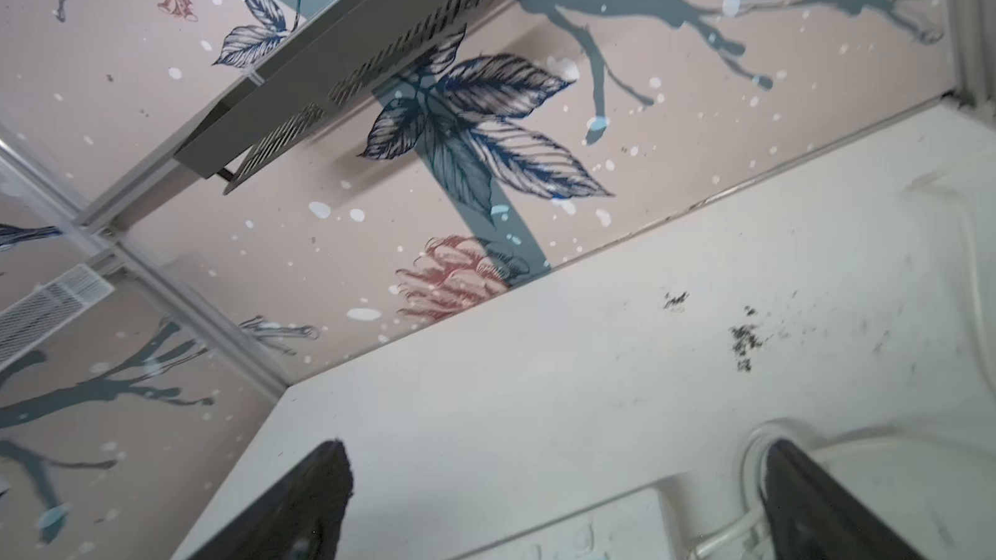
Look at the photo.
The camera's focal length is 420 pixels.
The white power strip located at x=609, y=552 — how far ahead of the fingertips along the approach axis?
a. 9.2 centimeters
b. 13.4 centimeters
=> a
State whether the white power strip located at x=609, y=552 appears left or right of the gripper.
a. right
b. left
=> a
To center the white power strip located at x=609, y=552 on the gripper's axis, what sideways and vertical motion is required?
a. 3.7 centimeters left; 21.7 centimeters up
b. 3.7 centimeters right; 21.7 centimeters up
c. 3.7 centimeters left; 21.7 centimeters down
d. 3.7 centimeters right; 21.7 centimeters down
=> d
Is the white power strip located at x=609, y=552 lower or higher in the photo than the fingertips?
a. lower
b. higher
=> a
